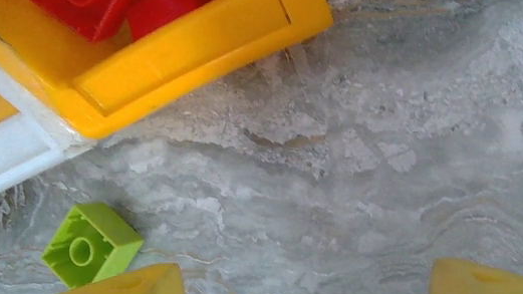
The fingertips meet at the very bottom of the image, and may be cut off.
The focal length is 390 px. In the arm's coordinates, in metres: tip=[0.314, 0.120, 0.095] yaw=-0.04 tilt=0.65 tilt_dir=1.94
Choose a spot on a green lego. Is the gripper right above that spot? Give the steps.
Green lego: pixel (90, 244)
Going straight down, the gripper lands at: (359, 239)
Offset right in the image ≈ -0.119 m
Offset up in the image ≈ -0.002 m
Image right, in the arm's axes = (cos(yaw), sin(yaw)) = (cos(-0.04), sin(-0.04)) = (0.999, -0.040)
Image up, in the arm's axes = (-sin(yaw), cos(yaw)) = (0.040, 0.999)
Move = offset right * image right + offset up * image up = -0.119 * (0.999, -0.040) + (-0.002) * (0.040, 0.999) = (-0.119, 0.003) m
Target = tip + move = (0.314, 0.120) + (-0.119, 0.003) = (0.195, 0.123) m
Distance to move = sqrt((-0.119)^2 + 0.003^2) = 0.119 m
Lined up (within 0.02 m)? 0.119 >= 0.02, so no
